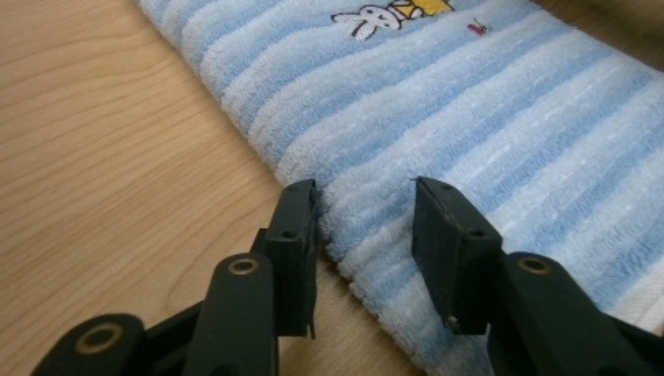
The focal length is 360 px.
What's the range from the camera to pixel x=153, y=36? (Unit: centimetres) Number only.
16.0

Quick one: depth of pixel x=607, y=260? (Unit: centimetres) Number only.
9.4

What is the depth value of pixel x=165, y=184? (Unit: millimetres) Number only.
123

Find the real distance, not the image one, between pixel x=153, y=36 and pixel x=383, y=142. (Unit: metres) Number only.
0.123

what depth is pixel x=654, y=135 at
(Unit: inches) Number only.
4.5

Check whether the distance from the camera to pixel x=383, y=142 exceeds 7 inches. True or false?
false

